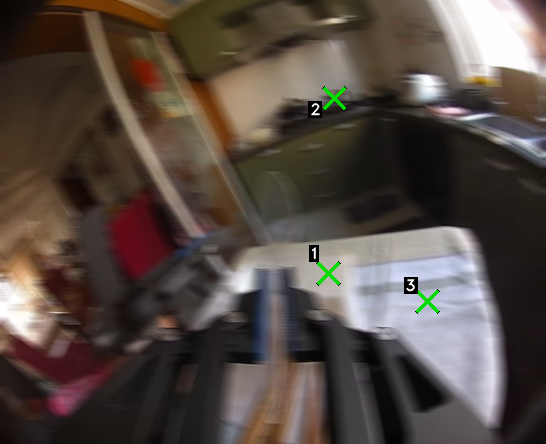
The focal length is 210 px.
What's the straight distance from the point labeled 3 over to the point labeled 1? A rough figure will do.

About 0.2m

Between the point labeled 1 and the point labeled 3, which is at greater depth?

The point labeled 3

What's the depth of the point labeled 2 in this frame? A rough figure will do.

About 1.6m

